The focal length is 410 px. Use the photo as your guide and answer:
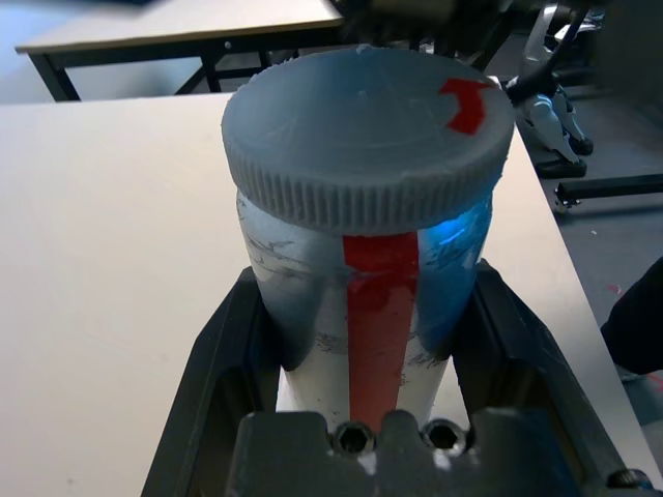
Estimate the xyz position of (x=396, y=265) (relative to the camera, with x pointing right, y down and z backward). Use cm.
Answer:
(1.1, 0.3, -7.1)

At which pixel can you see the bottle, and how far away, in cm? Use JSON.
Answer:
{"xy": [369, 259], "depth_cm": 7.0}

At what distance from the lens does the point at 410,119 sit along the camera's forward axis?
6.9cm

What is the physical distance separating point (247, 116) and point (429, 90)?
0.034 m

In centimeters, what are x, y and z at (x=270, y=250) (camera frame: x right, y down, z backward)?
(-1.2, 0.0, -7.7)

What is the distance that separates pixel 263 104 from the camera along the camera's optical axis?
0.075m

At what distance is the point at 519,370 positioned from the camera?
0.262ft

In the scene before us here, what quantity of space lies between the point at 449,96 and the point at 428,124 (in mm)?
10

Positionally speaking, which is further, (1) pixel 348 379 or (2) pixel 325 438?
(1) pixel 348 379

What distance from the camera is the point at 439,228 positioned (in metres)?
0.068

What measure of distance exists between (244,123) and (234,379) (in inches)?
1.96

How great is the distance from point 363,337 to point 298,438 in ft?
0.087

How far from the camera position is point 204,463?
6.7 centimetres

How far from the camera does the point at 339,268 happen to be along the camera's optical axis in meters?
0.072

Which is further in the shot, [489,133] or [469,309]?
[469,309]

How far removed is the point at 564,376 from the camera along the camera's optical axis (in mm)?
75

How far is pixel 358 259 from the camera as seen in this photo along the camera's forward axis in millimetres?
70
